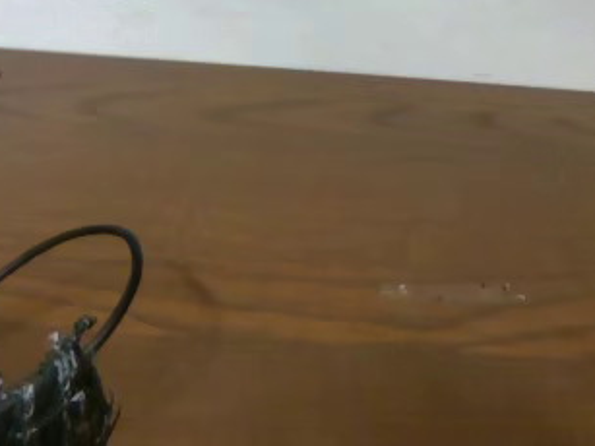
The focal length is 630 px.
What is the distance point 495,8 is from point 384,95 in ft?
0.434

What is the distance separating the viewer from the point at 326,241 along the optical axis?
39.0cm

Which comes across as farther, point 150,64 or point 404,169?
point 150,64

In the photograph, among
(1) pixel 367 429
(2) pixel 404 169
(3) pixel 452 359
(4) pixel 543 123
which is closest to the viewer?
(1) pixel 367 429

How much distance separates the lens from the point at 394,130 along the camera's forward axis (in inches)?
19.76

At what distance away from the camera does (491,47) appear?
1.866 ft

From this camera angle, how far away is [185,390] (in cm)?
30.7

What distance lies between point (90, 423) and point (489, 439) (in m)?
0.219

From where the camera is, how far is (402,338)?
325 millimetres

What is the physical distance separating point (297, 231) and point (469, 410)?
6.23 inches

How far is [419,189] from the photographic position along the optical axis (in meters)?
0.436

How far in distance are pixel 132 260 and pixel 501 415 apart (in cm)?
21.8

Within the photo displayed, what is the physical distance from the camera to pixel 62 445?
0.310ft

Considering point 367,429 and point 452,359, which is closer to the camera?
point 367,429

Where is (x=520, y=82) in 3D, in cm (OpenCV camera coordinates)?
(21.8, -13.7, 58.3)

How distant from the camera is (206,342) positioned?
1.079 ft

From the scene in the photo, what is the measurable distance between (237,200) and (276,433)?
0.584ft

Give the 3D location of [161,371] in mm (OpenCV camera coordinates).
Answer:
(-62, 69, 316)

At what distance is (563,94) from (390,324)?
1.165 ft

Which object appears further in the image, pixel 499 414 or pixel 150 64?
pixel 150 64

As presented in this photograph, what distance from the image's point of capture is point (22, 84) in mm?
566

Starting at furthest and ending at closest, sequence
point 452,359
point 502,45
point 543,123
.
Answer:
point 502,45 → point 543,123 → point 452,359

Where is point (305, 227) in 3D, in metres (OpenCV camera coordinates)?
(0.006, 0.003, 0.401)
